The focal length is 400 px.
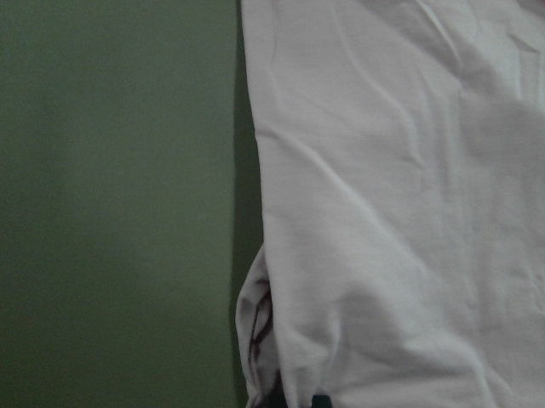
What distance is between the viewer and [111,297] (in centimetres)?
16.2

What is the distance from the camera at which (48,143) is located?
168 mm

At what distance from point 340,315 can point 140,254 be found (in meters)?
0.086

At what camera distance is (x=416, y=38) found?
193 millimetres

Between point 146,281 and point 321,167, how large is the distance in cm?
8.9

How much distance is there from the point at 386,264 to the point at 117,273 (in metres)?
0.114

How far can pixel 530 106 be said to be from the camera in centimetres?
19.5

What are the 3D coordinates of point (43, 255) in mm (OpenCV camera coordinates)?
(-93, 20, 161)

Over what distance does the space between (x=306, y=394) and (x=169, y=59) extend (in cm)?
15.4

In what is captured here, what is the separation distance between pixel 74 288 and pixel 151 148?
6.6 cm

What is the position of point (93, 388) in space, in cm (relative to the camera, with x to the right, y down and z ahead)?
(-7.1, 7.3, 15.7)

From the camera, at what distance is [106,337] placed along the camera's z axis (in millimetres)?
160

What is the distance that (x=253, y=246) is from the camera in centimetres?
17.2

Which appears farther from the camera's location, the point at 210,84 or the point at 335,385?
the point at 210,84

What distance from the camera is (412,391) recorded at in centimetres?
16.6

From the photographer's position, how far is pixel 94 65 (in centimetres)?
17.5

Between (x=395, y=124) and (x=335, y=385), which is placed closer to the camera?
(x=335, y=385)

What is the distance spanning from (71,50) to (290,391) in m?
0.171

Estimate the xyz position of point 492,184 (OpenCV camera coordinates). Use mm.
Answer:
(104, -11, 188)

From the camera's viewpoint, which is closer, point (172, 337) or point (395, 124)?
point (172, 337)

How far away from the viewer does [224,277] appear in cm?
16.9
